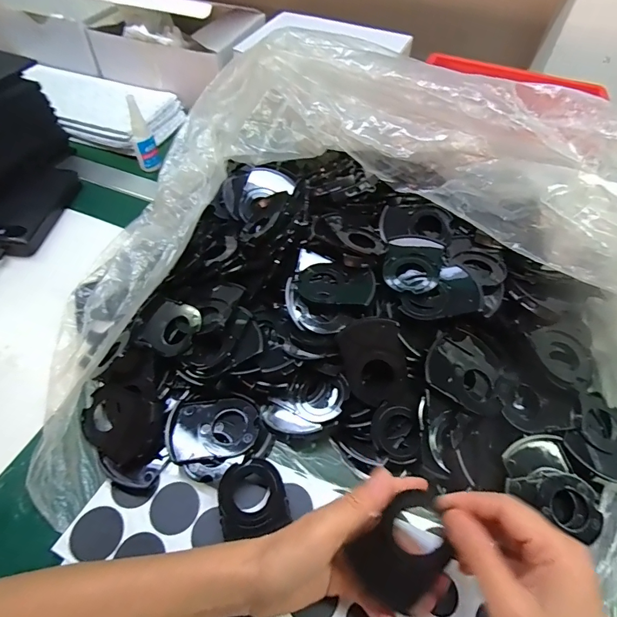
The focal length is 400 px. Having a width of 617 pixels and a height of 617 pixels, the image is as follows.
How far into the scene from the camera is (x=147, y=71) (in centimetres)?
69.4

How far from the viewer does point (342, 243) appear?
40.2cm

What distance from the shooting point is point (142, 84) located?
2.377 ft

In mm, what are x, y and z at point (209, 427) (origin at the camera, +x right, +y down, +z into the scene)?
(-89, 107, 361)

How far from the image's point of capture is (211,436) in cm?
35.6

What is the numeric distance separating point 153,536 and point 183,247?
26.3cm

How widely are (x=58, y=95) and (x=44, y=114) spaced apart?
5.1 cm

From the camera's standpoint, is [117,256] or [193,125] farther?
[193,125]

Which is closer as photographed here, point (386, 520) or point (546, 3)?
point (386, 520)

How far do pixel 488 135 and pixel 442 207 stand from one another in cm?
8.2

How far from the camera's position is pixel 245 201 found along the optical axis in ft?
1.606

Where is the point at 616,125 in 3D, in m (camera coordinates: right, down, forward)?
(0.266, -0.158, 0.346)

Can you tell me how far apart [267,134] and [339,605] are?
49.5 cm

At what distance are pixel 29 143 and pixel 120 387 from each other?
1.360 ft

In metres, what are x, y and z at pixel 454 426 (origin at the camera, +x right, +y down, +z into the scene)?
(0.128, 0.103, 0.352)

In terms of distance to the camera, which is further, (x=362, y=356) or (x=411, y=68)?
(x=411, y=68)

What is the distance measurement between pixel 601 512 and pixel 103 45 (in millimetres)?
914

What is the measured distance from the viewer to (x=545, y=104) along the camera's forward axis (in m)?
0.393

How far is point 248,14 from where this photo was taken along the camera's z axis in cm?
72.9

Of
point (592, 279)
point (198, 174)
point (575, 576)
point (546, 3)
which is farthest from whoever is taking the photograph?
point (546, 3)

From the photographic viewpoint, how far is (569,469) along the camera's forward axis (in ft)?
1.112

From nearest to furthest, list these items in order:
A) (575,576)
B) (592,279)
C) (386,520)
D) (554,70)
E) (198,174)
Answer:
(575,576) < (386,520) < (592,279) < (198,174) < (554,70)

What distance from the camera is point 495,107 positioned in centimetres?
38.0
